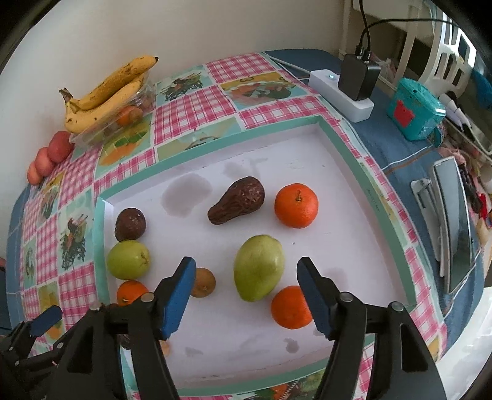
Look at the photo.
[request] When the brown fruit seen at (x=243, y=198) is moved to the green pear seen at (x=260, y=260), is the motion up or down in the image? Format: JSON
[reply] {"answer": "down"}
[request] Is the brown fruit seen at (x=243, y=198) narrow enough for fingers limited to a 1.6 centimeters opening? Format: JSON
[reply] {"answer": false}
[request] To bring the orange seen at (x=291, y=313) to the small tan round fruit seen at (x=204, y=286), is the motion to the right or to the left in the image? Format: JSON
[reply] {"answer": "left"}
